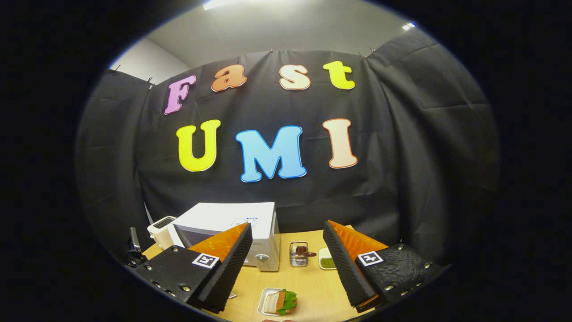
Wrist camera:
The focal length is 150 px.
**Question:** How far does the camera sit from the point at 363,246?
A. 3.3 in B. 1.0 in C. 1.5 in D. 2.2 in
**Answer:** A

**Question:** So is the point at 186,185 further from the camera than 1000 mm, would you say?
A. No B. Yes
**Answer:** A

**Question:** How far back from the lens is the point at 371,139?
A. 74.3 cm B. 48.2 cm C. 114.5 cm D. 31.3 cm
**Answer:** A

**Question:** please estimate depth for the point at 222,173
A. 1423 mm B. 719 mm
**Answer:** B

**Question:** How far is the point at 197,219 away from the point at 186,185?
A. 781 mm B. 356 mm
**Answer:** B

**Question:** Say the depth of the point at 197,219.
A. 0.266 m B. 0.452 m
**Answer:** B

